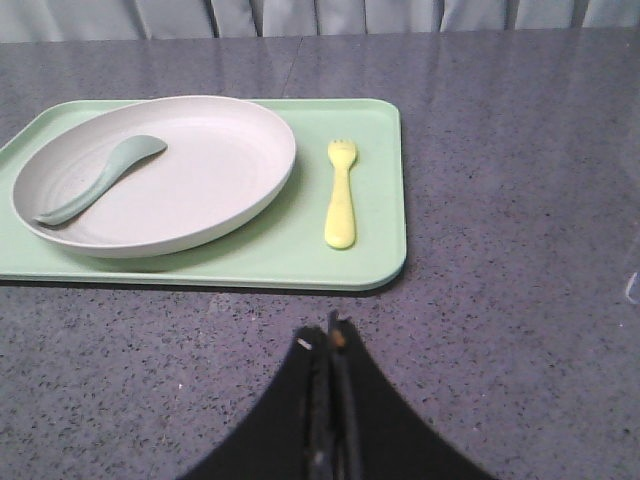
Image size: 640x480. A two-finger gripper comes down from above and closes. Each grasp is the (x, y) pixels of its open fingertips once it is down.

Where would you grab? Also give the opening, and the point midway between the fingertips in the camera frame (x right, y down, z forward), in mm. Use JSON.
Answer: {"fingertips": [[325, 195], [360, 196]], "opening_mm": 29, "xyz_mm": [21, -26, 401]}

